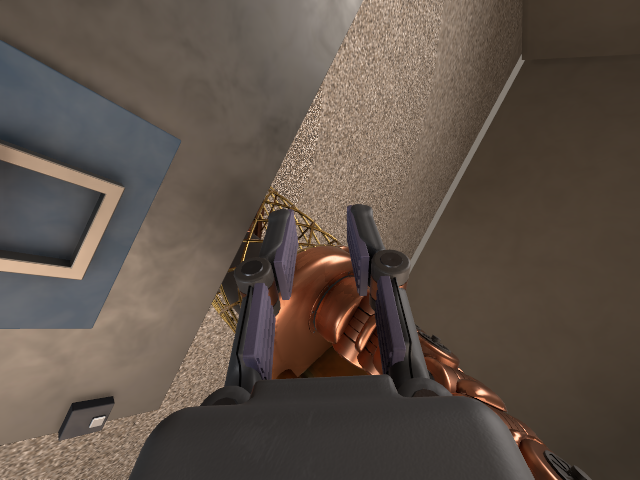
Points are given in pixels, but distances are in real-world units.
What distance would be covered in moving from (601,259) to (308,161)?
301.5 centimetres

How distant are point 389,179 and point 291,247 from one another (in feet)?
7.726

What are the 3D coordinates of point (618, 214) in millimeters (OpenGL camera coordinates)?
(2905, 248, -2530)

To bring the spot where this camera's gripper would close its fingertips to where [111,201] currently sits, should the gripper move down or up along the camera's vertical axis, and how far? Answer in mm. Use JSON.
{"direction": "up", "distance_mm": 47}

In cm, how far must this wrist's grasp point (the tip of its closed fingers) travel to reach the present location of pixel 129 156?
32.5

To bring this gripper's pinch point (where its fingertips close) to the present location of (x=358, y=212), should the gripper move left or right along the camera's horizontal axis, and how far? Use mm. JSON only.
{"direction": "right", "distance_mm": 18}

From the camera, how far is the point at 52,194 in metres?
0.294

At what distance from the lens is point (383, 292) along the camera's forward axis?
0.090 meters

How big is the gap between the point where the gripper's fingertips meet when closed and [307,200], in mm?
1639

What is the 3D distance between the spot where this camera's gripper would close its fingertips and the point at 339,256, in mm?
446

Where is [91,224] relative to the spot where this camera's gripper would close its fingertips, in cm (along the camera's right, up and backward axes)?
(-27.4, 1.9, -17.4)

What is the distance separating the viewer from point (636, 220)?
2.450m

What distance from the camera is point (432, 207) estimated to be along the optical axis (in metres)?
3.222

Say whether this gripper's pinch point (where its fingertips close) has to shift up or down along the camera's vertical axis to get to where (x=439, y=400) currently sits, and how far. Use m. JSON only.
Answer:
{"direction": "down", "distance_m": 0.031}

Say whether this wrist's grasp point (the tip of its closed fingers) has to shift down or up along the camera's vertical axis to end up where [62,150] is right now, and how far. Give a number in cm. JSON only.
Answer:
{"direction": "up", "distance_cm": 9.9}

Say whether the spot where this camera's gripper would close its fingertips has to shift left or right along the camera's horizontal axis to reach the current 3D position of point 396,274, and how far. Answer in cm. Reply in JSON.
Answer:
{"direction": "right", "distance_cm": 2.7}

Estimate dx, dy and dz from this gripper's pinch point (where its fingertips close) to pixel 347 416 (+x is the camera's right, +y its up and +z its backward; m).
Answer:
(0.004, -0.033, 0.087)

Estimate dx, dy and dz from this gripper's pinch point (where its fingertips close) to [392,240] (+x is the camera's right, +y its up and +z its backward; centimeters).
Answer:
(78.9, -0.5, -269.5)

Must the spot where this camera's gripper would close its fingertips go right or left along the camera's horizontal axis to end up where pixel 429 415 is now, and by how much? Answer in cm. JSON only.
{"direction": "right", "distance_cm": 1.9}

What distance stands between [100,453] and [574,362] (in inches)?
147.44
